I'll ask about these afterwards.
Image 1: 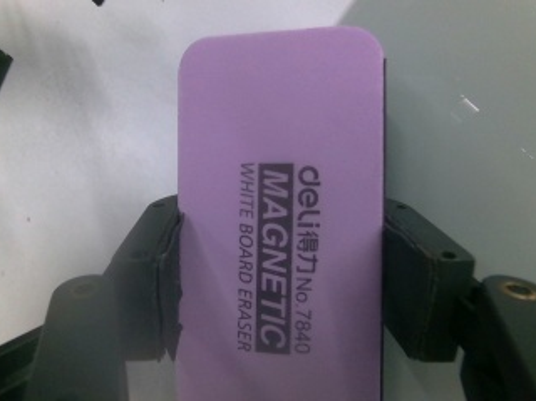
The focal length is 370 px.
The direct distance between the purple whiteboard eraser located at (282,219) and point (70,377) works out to 4.8 cm.
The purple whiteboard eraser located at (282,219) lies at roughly 7.8 cm from the camera.
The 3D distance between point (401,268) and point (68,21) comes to 26.9 cm.
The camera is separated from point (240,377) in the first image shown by 7.9 cm.
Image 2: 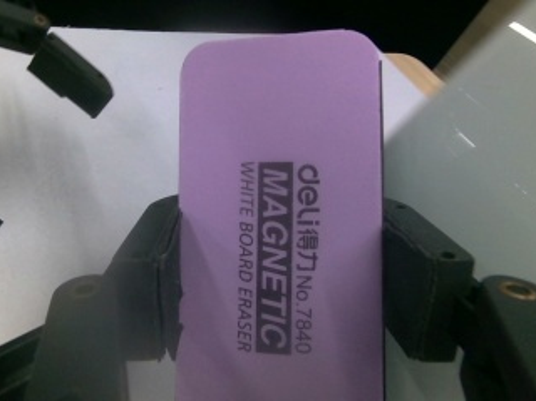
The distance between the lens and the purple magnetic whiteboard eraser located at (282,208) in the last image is 7.8 cm.
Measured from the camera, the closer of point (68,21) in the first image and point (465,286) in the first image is point (465,286) in the first image.
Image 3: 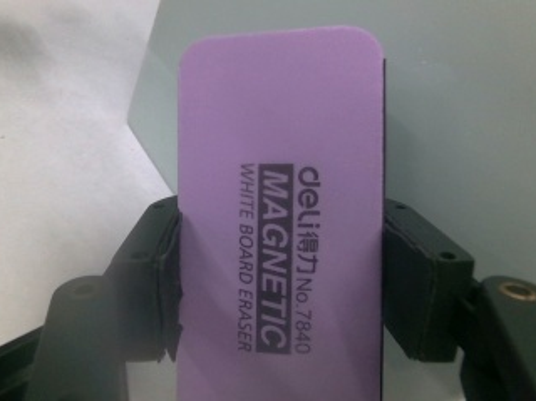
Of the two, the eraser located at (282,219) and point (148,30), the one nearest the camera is the eraser located at (282,219).
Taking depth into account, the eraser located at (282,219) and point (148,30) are 29.7 cm apart.
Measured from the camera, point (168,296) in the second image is 7.0 cm away.
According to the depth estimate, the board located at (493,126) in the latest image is 9.4 cm from the camera.
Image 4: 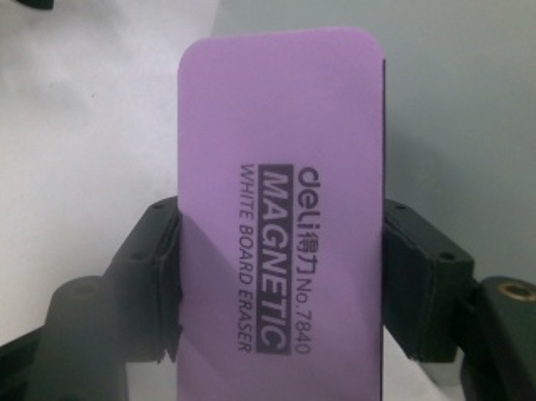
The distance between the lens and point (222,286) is 7.9 cm.
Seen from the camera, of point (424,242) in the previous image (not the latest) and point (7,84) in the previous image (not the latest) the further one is point (7,84) in the previous image (not the latest).
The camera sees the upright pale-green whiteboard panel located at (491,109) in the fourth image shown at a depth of 10.8 cm.
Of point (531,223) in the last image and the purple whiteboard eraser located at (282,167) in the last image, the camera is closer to the purple whiteboard eraser located at (282,167) in the last image.
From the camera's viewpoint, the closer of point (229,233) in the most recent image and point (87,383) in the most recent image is point (87,383) in the most recent image.
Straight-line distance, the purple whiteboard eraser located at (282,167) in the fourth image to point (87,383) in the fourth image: 5.3 cm.
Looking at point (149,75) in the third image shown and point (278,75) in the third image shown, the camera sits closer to point (278,75) in the third image shown.
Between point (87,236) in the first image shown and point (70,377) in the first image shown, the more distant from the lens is point (87,236) in the first image shown.
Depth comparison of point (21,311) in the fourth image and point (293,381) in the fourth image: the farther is point (21,311) in the fourth image.
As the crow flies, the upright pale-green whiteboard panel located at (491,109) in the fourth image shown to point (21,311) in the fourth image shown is 19.5 cm.
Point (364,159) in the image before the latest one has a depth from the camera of 7.7 cm.
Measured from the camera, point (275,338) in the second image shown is 7.7 cm away.
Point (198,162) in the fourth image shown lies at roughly 8.1 cm from the camera.
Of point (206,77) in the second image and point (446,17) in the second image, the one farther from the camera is point (446,17) in the second image.
